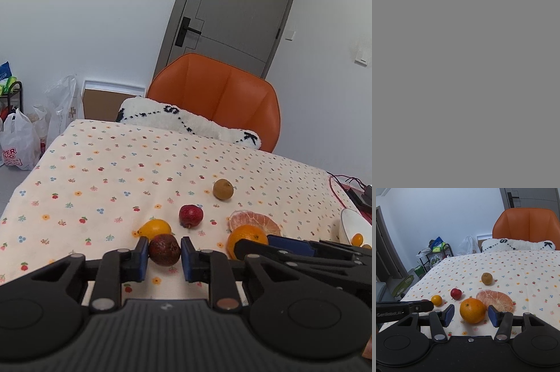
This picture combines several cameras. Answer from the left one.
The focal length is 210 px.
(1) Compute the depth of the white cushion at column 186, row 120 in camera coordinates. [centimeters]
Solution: 64.1 centimeters
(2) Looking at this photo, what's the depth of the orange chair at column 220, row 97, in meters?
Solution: 0.707 meters
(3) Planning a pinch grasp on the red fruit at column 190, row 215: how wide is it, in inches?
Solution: 1.0 inches
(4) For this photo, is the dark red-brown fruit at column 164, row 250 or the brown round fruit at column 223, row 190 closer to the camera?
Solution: the dark red-brown fruit
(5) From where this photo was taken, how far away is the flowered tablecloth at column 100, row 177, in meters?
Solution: 0.244 meters
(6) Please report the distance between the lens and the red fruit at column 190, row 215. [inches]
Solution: 8.3 inches
